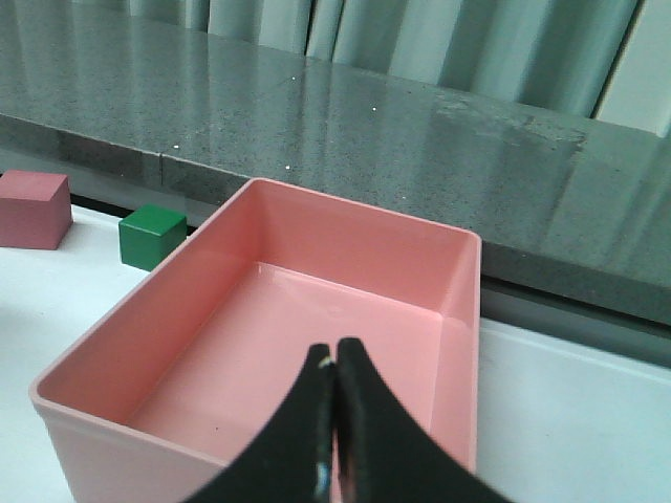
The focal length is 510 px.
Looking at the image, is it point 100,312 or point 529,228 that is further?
point 529,228

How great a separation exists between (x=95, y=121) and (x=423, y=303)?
428mm

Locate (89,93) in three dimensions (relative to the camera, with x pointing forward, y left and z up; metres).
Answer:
(0.676, 0.315, 0.189)

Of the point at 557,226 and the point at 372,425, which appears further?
the point at 557,226

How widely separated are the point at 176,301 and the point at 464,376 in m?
0.226

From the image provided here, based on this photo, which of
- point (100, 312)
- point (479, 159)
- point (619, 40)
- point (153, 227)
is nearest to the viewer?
point (100, 312)

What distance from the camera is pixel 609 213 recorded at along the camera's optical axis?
0.628 m

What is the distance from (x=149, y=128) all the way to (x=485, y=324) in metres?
0.445

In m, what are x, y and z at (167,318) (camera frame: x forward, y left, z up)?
(0.400, 0.127, -0.061)

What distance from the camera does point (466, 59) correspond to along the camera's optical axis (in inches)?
41.65

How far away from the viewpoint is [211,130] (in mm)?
644

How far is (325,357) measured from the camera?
0.338ft

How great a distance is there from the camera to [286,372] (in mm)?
441

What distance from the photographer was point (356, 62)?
3.575 feet

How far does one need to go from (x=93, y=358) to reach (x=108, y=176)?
32.5 cm

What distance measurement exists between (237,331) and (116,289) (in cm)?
13.0

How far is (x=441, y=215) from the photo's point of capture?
551 millimetres

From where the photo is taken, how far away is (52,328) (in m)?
0.448

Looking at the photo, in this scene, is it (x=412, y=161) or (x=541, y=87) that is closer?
(x=412, y=161)

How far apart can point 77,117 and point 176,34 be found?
53.4cm

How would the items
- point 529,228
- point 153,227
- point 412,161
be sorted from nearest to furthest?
1. point 153,227
2. point 529,228
3. point 412,161

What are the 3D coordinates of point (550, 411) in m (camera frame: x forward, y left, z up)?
(0.461, -0.194, -0.152)

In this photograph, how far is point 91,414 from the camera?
32.8cm
